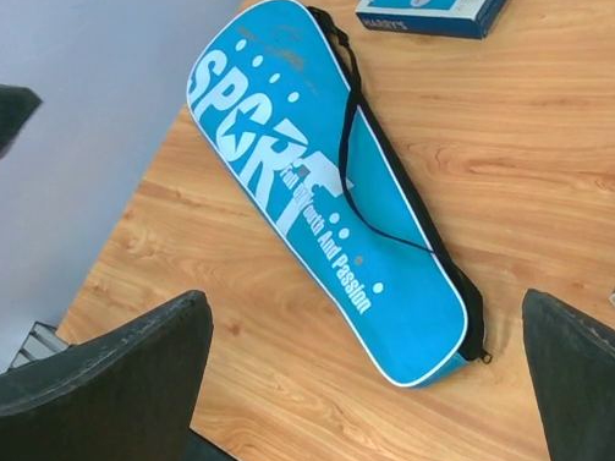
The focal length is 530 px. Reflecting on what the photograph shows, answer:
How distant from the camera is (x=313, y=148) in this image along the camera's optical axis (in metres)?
0.616

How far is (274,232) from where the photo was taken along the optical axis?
63.4 cm

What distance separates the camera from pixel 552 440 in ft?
0.388

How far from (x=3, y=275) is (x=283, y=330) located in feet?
1.588

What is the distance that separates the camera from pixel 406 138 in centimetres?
58.9

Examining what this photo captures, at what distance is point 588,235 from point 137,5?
77.3cm

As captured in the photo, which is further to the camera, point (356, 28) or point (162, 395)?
point (356, 28)

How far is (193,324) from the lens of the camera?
5.45 inches

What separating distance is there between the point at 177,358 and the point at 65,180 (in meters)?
0.806

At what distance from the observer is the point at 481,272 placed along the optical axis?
46.7 centimetres

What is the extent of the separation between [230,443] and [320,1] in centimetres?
64.0

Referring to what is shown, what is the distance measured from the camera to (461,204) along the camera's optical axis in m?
0.509

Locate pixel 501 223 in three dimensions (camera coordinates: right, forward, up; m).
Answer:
(0.183, 0.476, 0.007)

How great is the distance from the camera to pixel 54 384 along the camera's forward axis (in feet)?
0.282

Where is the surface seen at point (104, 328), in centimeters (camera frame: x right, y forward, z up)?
(-27.8, 75.9, -13.6)

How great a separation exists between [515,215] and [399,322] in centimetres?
14.8

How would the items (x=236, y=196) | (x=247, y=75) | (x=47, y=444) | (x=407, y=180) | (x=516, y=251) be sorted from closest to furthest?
(x=47, y=444)
(x=516, y=251)
(x=407, y=180)
(x=236, y=196)
(x=247, y=75)

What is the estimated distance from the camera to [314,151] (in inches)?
24.19

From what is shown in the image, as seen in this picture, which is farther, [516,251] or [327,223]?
[327,223]

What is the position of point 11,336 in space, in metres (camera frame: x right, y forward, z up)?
(-0.443, 0.839, -0.161)

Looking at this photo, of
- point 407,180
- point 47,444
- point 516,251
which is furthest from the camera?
point 407,180

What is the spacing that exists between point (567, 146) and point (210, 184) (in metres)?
0.480

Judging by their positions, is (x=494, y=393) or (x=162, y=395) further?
(x=494, y=393)
